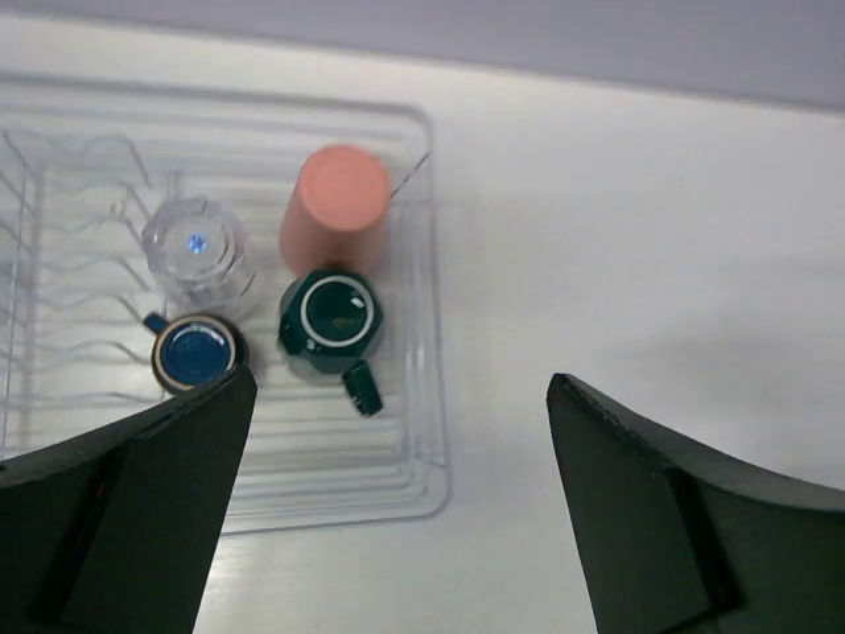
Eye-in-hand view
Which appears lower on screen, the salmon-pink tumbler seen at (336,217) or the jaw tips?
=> the jaw tips
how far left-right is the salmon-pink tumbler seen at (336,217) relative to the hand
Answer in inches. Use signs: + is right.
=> -2.0
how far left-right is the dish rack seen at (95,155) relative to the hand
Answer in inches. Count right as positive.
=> -11.2
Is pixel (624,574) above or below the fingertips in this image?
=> below
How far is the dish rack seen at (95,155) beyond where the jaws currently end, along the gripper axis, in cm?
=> 31.2
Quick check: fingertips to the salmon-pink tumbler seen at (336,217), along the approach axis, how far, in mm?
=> 181
